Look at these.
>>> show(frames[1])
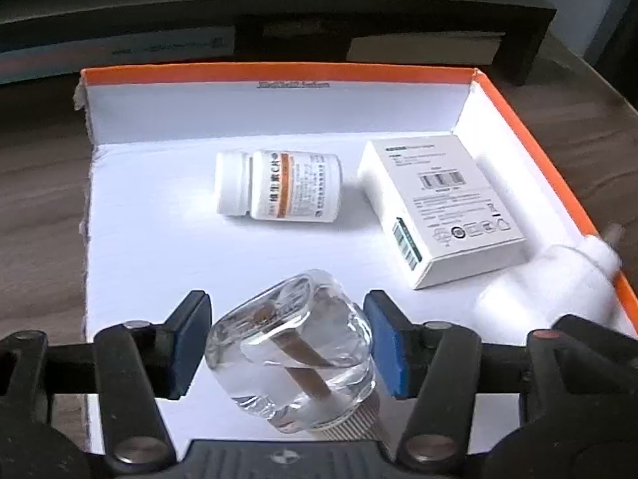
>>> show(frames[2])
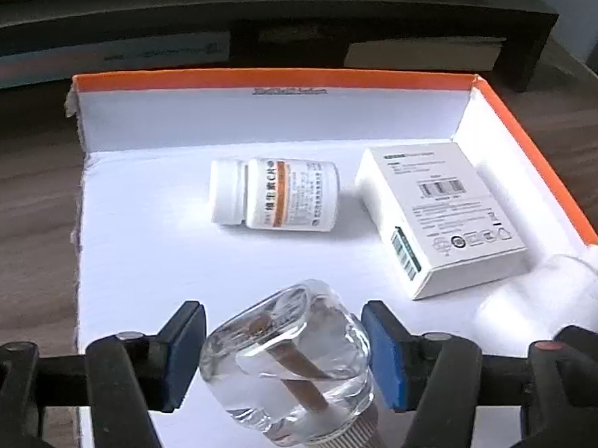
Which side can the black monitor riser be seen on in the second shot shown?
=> Left
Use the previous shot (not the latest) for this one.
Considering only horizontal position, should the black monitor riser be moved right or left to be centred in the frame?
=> Right
